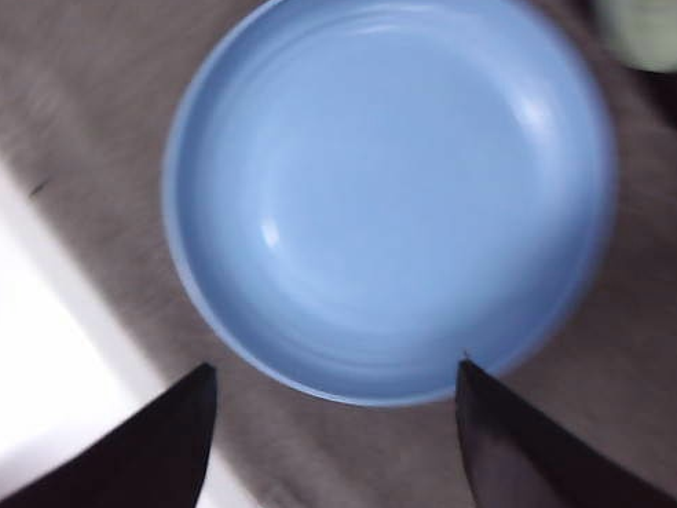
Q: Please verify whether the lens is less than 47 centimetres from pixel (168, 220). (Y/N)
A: Y
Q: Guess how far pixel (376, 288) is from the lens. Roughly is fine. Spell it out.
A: thirty centimetres
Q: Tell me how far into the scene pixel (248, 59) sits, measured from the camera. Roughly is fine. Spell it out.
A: twenty-nine centimetres
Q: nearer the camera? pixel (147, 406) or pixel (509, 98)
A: pixel (147, 406)
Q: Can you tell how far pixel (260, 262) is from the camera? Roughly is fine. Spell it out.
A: thirty centimetres
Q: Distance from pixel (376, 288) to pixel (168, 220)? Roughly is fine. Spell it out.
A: ten centimetres
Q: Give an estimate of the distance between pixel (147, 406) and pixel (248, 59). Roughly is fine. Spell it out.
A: twenty-two centimetres
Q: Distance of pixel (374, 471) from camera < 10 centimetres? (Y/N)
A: N
